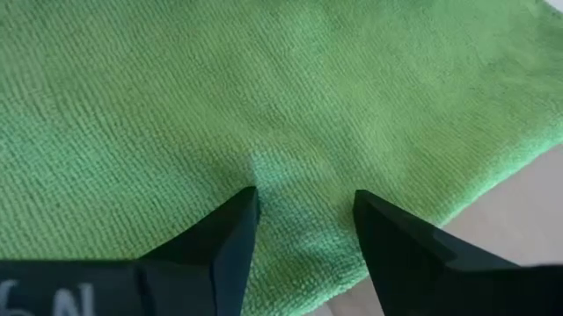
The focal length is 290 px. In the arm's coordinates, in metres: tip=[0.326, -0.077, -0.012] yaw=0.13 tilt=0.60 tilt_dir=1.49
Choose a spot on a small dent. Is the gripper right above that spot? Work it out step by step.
Small dent: pixel (264, 174)
Going straight down, the gripper lands at: (308, 205)
Error right in the picture ≈ -0.018 m
Error up in the picture ≈ 0.011 m
Picture right, in the arm's axes = (cos(yaw), sin(yaw)) = (cos(0.13), sin(0.13)) = (0.992, 0.130)
Picture up, in the arm's axes = (-sin(yaw), cos(yaw)) = (-0.130, 0.992)
Move = error right * picture right + error up * picture up = -0.018 * (0.992, 0.130) + 0.011 * (-0.130, 0.992) = (-0.019, 0.009) m
Goal = tip + move = (0.326, -0.077) + (-0.019, 0.009) = (0.307, -0.068) m
Distance to move = sqrt((-0.019)^2 + 0.009^2) = 0.021 m
Lined up (within 0.02 m)? 0.021 >= 0.02, so no
